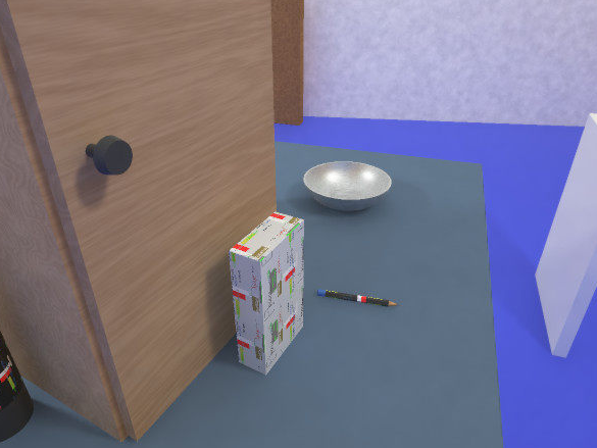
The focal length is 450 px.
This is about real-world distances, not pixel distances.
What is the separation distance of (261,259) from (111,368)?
16.6 cm

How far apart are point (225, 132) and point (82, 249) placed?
184mm

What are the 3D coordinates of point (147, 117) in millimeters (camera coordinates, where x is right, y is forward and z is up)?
(-120, 352, 84)

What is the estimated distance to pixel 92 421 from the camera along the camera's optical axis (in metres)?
0.467

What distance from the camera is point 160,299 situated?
16.70 inches

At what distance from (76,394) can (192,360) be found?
0.120 meters

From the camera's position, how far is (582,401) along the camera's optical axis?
1.512m

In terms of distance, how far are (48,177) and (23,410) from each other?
29.7cm

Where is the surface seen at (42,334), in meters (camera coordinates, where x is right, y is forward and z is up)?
(-0.245, 0.423, -0.105)

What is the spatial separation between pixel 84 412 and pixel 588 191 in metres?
1.660

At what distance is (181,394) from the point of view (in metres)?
0.500

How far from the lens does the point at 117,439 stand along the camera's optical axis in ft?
1.482

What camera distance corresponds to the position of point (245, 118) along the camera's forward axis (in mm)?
472

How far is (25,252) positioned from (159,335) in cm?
14.4

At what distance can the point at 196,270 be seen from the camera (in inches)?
18.26

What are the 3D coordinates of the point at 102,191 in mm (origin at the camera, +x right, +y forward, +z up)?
(-147, 331, 25)

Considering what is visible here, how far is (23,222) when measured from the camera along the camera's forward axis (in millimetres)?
336

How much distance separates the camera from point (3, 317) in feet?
1.499
